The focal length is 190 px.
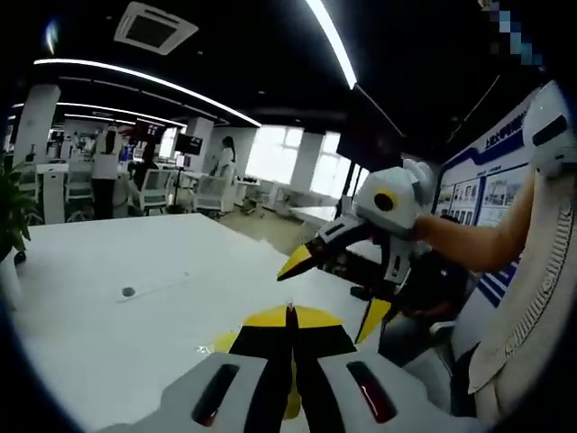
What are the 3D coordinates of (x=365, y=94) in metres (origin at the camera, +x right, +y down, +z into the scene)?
(0.349, -0.579, 0.719)

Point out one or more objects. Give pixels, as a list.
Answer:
- white chair (439,372)
- tabletop (108,262)

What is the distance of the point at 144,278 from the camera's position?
422 millimetres

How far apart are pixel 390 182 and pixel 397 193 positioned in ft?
0.042

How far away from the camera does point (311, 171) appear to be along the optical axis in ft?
16.889

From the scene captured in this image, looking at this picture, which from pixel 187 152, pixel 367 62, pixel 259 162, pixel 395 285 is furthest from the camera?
pixel 259 162

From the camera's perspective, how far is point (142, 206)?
6.458 feet

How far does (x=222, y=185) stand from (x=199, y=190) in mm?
423

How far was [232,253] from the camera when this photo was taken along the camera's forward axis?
789 millimetres

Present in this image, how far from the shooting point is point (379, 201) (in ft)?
0.616

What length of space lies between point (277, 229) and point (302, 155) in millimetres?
2414

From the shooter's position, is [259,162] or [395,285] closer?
[395,285]

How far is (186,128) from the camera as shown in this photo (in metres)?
5.639

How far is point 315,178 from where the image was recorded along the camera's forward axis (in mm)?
5104

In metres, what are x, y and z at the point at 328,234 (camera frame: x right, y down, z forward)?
(0.043, 0.021, 0.222)

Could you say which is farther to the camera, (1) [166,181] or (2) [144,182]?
(1) [166,181]

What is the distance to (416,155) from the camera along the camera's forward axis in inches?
151.01

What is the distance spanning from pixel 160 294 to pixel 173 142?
684.2cm
